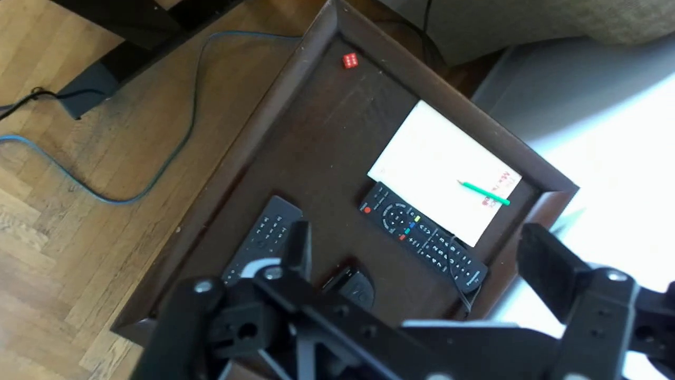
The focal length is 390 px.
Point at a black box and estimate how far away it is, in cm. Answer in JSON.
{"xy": [361, 288], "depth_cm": 51.8}
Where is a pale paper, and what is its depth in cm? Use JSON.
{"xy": [422, 152], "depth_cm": 53.1}
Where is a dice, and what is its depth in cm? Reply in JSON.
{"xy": [350, 60], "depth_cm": 49.1}
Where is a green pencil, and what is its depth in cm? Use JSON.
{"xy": [484, 193], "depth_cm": 54.5}
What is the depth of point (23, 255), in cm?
112.1
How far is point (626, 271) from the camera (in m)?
0.47
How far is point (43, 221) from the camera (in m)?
1.11
